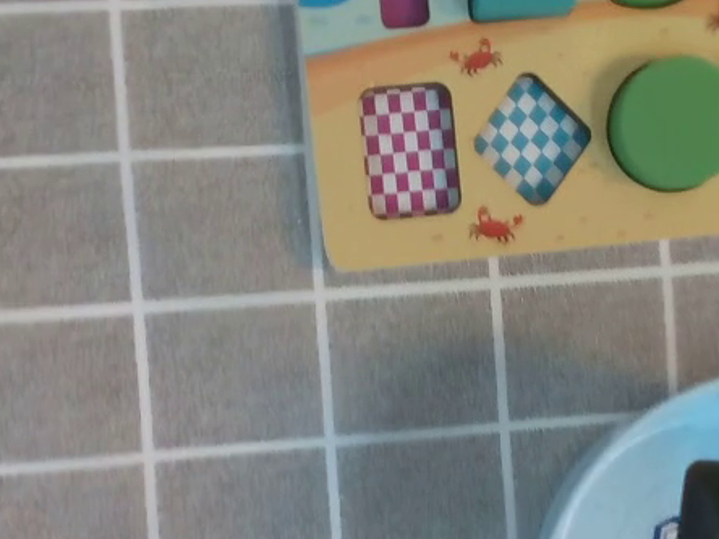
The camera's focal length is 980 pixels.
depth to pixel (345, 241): 258 mm
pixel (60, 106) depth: 263 mm
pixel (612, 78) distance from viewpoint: 263 mm
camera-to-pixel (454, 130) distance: 262 mm
